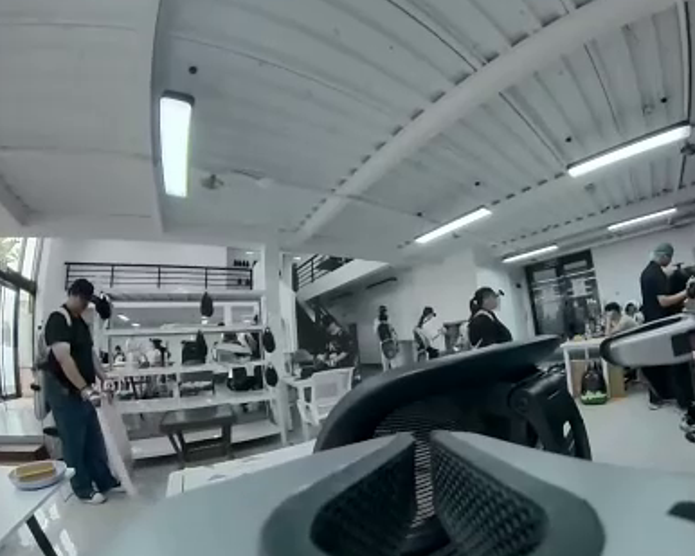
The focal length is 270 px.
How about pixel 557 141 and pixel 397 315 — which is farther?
pixel 397 315

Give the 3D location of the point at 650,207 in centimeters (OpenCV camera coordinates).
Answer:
(477.0, -127.5, 264.5)

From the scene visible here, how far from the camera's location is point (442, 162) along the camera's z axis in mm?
2603

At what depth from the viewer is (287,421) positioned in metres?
3.331

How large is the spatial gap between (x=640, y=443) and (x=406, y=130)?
10.828 ft

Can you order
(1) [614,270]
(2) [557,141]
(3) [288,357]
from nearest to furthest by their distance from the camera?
(2) [557,141] < (1) [614,270] < (3) [288,357]

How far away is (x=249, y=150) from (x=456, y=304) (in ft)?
12.440

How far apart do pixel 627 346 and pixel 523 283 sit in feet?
16.827

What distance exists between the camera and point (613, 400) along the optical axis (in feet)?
6.744

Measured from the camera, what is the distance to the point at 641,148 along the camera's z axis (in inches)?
54.58

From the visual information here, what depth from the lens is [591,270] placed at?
364.4 cm

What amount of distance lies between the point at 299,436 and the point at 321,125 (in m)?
3.426

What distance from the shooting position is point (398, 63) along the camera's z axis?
5.093ft

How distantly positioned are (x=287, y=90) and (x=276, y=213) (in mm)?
2022

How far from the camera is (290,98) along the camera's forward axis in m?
1.859

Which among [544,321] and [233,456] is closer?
[233,456]

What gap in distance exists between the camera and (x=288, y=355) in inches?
219.12

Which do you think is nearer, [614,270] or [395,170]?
[395,170]

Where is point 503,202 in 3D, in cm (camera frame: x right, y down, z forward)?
(211.7, -110.0, 331.5)

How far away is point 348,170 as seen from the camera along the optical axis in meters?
2.801

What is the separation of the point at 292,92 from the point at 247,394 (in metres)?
3.265

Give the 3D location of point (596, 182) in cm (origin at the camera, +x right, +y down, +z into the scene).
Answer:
(322.5, -137.1, 257.7)

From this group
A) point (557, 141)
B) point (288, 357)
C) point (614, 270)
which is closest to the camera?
point (557, 141)
